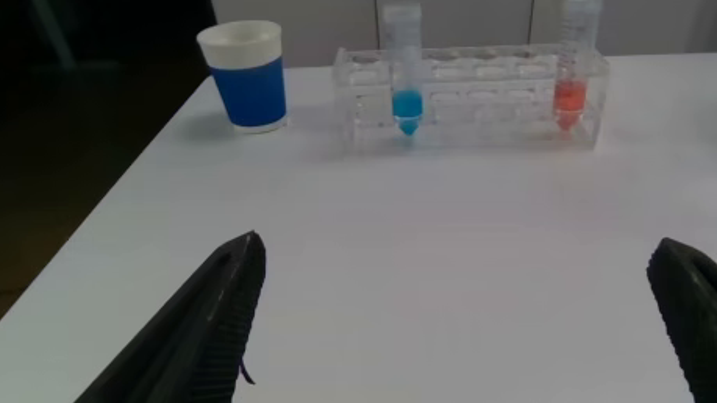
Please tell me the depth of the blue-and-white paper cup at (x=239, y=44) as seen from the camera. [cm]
44.8 cm.
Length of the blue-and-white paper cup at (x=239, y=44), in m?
0.106 m.
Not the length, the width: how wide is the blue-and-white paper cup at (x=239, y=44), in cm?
6.3 cm.
